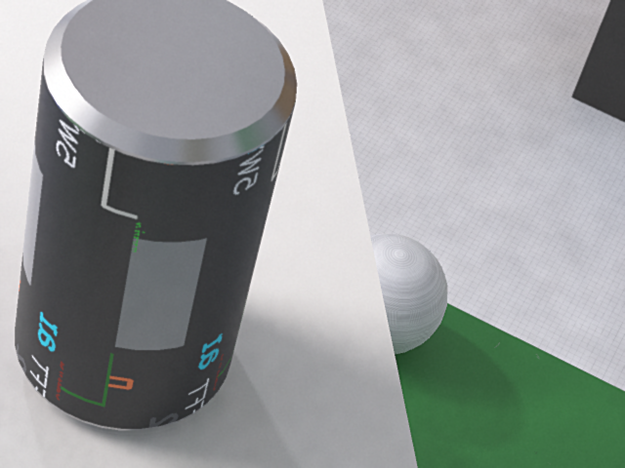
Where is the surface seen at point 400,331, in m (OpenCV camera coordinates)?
(0.040, 0.044, 0.830)

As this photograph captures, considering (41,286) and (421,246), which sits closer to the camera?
(41,286)

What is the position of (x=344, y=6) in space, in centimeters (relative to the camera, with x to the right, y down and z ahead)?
(4.3, -31.0, 248.3)

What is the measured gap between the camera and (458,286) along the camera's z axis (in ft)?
7.14

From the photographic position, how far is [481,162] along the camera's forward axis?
232.8 centimetres

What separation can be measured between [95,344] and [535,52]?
80.31 inches

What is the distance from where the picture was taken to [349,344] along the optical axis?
0.58 m

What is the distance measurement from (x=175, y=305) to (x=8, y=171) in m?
0.13

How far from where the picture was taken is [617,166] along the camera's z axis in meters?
2.37

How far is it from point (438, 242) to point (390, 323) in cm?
139.8

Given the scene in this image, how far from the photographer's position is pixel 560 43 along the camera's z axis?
2.52 meters

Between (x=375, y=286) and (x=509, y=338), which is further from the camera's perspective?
(x=509, y=338)

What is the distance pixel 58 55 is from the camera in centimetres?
46.4

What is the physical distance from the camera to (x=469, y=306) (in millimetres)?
2158

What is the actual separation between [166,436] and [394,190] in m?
1.73

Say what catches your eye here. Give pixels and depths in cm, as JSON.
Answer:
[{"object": "can", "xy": [147, 205], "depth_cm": 46.2}]

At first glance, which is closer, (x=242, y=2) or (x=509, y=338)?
(x=242, y=2)

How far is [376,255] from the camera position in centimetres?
83.1
